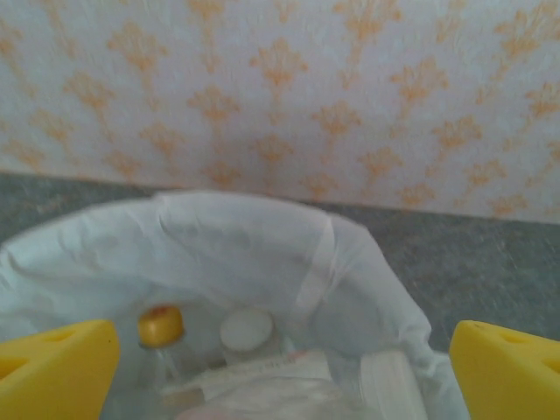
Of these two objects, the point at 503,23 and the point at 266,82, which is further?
the point at 266,82

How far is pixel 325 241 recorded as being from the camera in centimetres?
16.9

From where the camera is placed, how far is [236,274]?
0.183m

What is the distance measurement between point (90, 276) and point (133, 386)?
0.108m

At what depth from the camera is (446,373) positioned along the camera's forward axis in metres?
0.143

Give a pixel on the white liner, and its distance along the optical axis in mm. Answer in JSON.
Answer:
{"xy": [263, 246], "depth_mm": 167}

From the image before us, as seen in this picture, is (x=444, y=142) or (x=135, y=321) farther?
(x=444, y=142)

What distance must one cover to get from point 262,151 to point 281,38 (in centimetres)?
15.7

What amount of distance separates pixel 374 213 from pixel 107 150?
0.396 m

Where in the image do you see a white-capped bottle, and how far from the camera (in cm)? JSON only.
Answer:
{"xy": [246, 331], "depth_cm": 22.6}

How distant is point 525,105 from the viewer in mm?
361

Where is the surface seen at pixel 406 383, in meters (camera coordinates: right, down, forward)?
(0.050, 0.073, 0.139)

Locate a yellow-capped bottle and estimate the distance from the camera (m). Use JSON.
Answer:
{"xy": [162, 326], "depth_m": 0.232}

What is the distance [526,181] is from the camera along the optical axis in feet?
1.515

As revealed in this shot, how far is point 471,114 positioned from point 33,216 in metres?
0.577

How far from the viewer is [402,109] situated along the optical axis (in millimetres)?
378

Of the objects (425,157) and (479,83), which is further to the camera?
(425,157)

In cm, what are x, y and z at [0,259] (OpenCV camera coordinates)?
(-12.7, 2.3, 15.2)

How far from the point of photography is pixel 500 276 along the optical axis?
482 mm

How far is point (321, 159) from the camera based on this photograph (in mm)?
454
